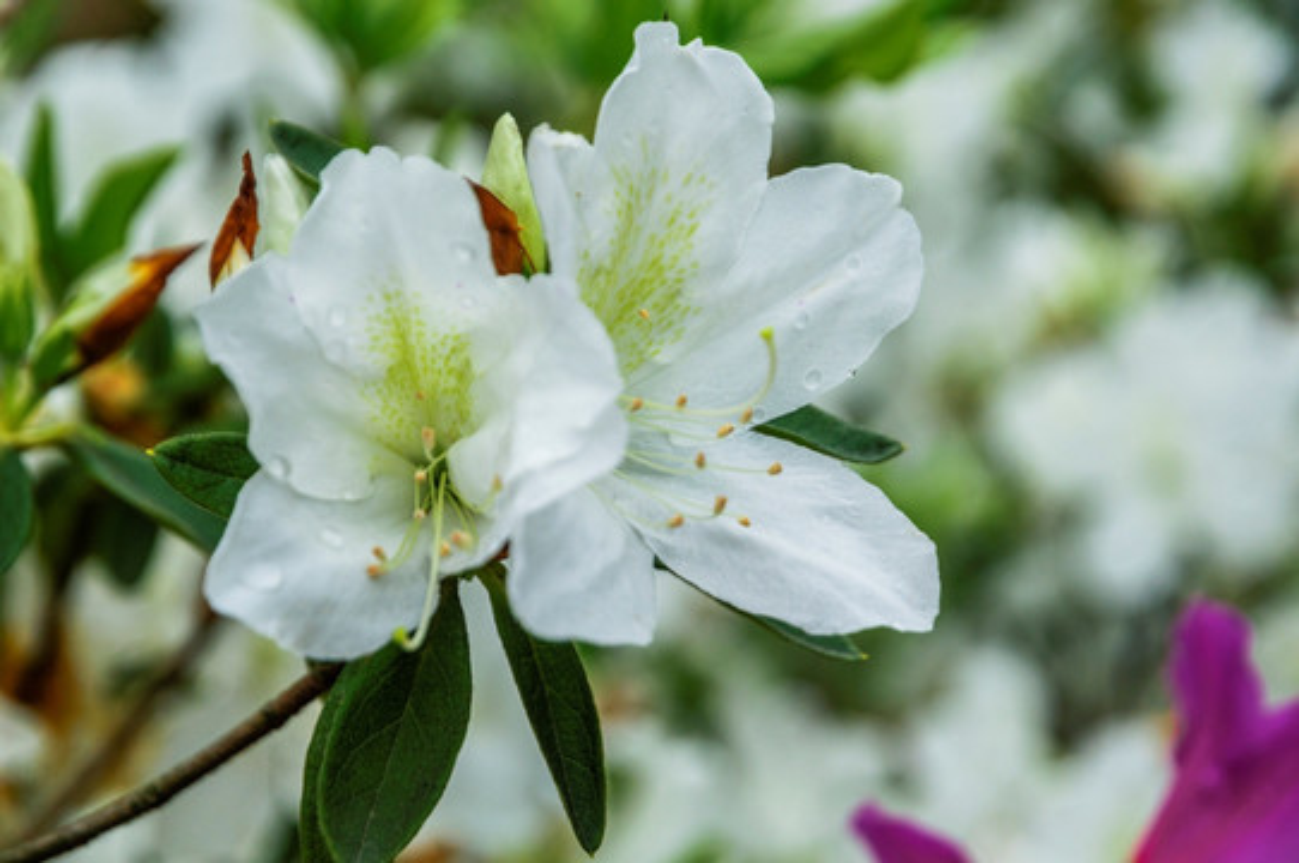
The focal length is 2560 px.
**Question:** Find the distance between the glossy green leaf at (557, 715) and the camera.
**Answer:** About 29.9 centimeters.

**Question:** what depth is the flower cluster at (571, 384) at
**Answer:** About 27.4 centimeters.

**Question:** how far between the glossy green leaf at (557, 715) and the white azalea flower at (722, 360)
**Answer:** About 4.8 centimeters.

**Question:** Is the white petal at (657, 188) more than 17 centimeters from where the picture was taken? True or false?
**Answer:** True.

